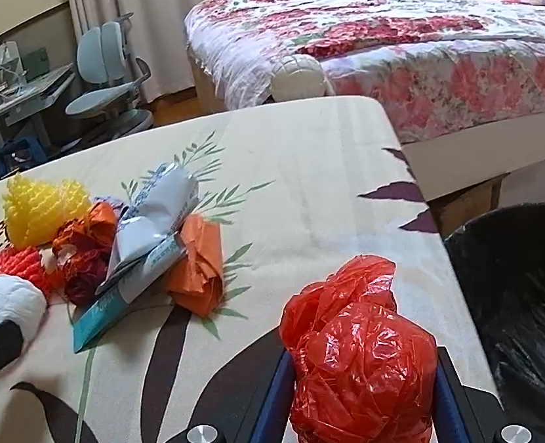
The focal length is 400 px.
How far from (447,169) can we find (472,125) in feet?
0.40

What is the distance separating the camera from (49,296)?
0.847 ft

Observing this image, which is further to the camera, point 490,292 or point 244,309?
point 490,292

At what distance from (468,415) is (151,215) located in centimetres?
20.4

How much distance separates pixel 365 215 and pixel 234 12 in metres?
1.69

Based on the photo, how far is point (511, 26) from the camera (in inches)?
32.07

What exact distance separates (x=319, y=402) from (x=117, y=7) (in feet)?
9.94

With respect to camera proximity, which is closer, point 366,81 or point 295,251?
point 295,251

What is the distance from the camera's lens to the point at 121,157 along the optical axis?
1.464ft

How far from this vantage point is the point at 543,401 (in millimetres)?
265

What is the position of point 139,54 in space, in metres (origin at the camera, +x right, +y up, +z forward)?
(-1.009, 1.200, 2.658)

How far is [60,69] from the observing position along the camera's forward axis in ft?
7.82

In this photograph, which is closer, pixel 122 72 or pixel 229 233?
pixel 229 233

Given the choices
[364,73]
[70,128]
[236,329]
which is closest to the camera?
[236,329]

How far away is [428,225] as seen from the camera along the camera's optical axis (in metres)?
0.25

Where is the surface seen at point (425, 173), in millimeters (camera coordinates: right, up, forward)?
(339, 112, 861)

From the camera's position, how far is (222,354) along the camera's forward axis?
0.19 m

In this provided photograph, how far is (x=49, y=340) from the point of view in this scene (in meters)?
0.23

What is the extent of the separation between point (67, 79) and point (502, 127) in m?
2.48

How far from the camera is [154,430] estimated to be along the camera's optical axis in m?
0.16

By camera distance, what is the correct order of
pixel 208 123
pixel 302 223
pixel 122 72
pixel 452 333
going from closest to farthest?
pixel 452 333 < pixel 302 223 < pixel 208 123 < pixel 122 72

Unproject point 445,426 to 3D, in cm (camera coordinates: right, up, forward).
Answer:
(3.9, -4.9, 8.0)

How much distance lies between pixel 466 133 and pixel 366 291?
0.85 meters
